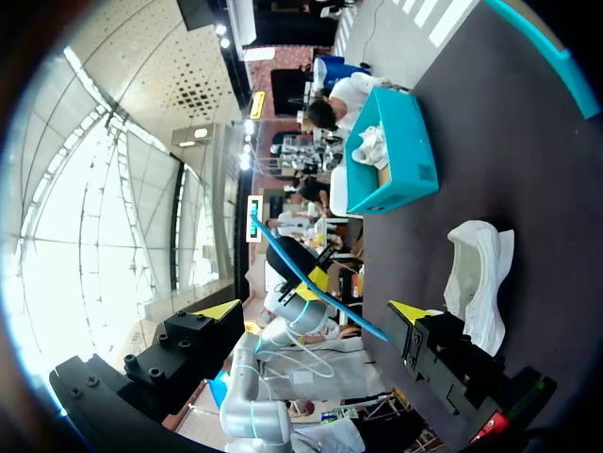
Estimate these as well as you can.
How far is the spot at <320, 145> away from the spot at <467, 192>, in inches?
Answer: 160.4
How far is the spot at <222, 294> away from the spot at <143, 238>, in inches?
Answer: 144.3
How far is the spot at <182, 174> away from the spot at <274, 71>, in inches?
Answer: 174.3
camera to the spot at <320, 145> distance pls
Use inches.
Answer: 156.7
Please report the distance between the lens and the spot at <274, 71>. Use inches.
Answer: 186.3
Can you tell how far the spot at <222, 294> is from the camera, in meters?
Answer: 6.455
